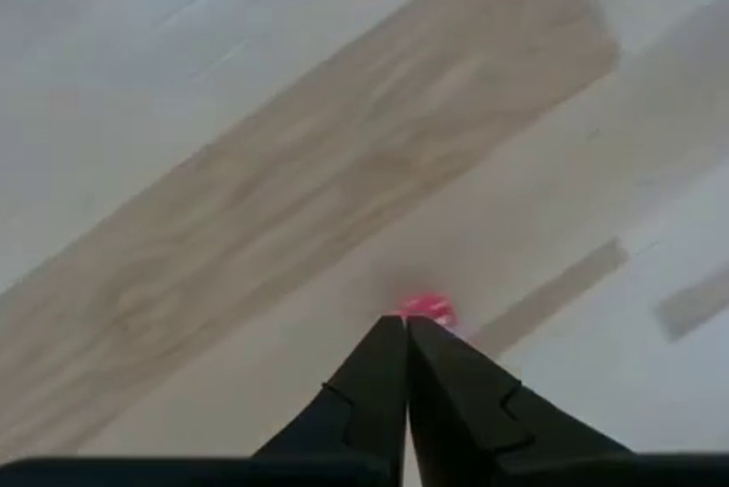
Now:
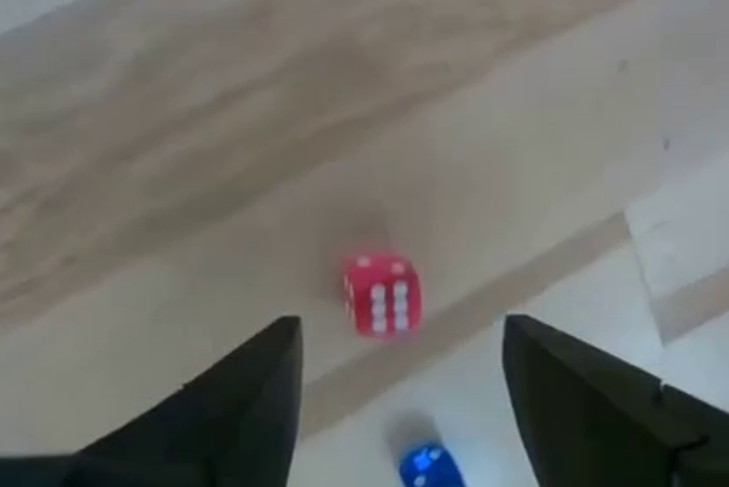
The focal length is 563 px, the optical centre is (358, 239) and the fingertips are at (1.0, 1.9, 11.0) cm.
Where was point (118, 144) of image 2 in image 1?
[232, 242]
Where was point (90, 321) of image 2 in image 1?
[225, 364]
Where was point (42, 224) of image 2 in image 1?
[187, 302]
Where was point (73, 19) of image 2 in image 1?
[193, 168]
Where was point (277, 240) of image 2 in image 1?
[350, 291]
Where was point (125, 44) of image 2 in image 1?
[229, 178]
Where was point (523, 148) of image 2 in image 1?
[527, 202]
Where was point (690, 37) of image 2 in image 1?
[648, 102]
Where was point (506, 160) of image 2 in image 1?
[514, 213]
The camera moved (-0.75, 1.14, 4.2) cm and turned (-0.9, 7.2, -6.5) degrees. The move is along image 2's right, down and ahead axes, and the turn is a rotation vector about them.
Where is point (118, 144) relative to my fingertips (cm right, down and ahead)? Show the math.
Same point in image 1: (232, 242)
Lens distortion: small
Without the rotation = (232, 242) rotated by (0.9, -7.2, 6.5) degrees = (156, 214)
Disparity in y = 214 - 144 = 70 px
Pixels from centre = 214 - 239 = -25 px
Depth = (focal length · move down - pixels from centre · move ahead) / disparity = (563 · 1.14 - (-25) · 4.2) / 70 = (641.82 - (-105)) / 70 = 746.82 / 70 = 10.7 cm
Right of the camera = (x - centre x) · depth / focal length = (118 - 358) · 10.7 / 563 = -4.6 cm
Down from the camera = (y - centre y) · depth / focal length = (144 - 239) · 10.7 / 563 = -1.8 cm
Offset = (right, down, depth) - fingertips = (-4.6, -1.8, 10.7) - (1.0, 1.9, 11.0) = (-5.6, -3.7, -0.3) cm
If I closed now, would that point be between the fingertips? no
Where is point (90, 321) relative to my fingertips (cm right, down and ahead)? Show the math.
Same point in image 1: (225, 364)
Lens distortion: small
Without the rotation = (225, 364) rotated by (0.9, -7.2, 6.5) degrees = (135, 339)
Disparity in x = 135 - 90 = 45 px
Pixels from centre = 135 - 358 = -223 px
Depth = (focal length · move right - pixels from centre · move ahead) / disparity = (563 · (-0.75) - (-223) · 4.2) / 45 = (-422.25 - (-936.6)) / 45 = 514.35 / 45 = 11.4 cm
Right of the camera = (x - centre x) · depth / focal length = (90 - 358) · 11.4 / 563 = -5.4 cm
Down from the camera = (y - centre y) · depth / focal length = (321 - 239) · 11.4 / 563 = 1.7 cm
Offset = (right, down, depth) - fingertips = (-5.4, 1.7, 11.4) - (1.0, 1.9, 11.0) = (-6.4, -0.2, 0.4) cm
If I closed now, would that point be between the fingertips? no
